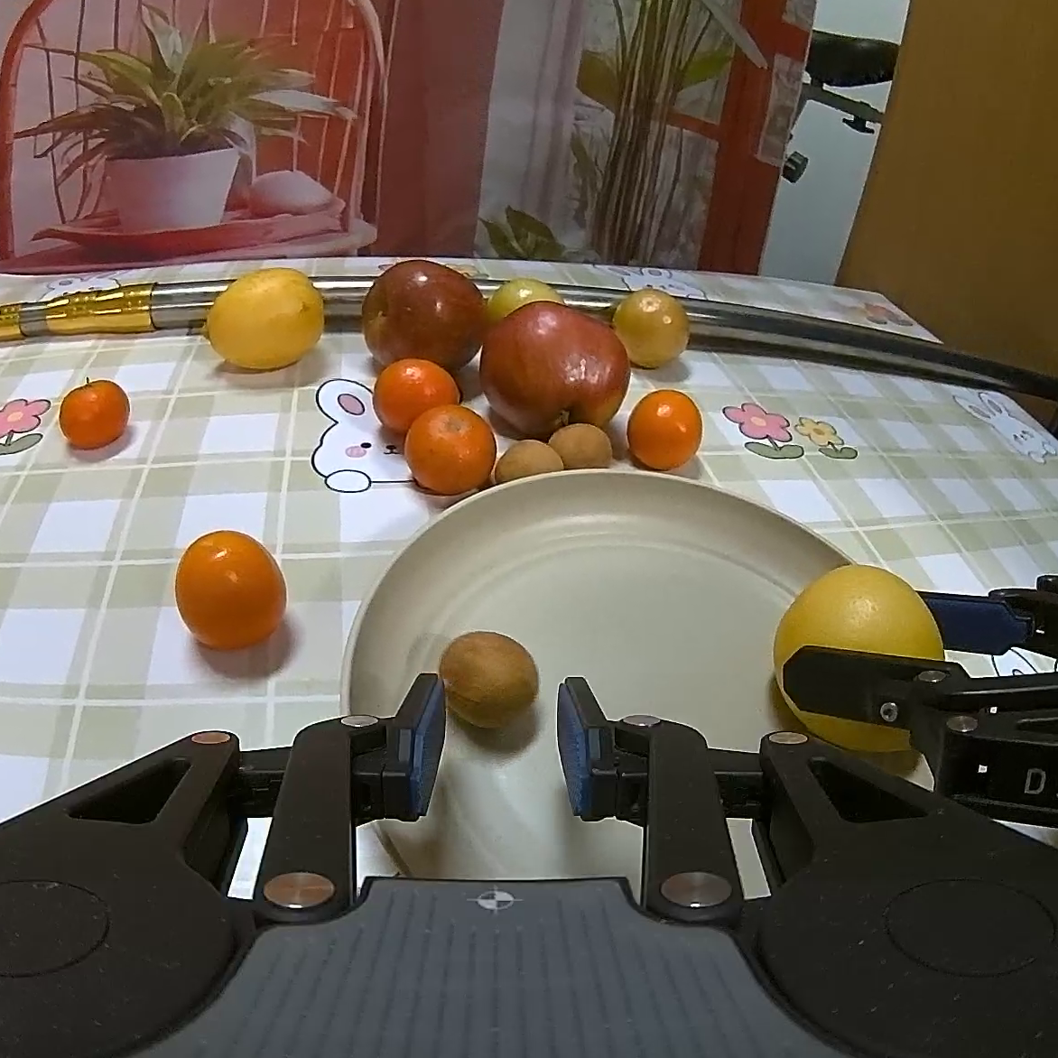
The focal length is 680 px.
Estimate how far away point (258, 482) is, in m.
0.272
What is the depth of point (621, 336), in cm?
37.9
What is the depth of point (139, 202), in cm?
56.5
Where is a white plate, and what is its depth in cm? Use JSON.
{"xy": [647, 587], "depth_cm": 24.1}
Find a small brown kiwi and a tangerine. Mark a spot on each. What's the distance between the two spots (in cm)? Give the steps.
Small brown kiwi: pixel (487, 672), depth ≈ 17.5 cm
Tangerine: pixel (447, 444), depth ≈ 26.3 cm
Gap across the image ≈ 7.3 cm
Depth gap = 26.3 - 17.5 = 8.8 cm
Total distance = √(gap across the image² + depth gap²) = √(7.3² + 8.8²) = 11.4 cm
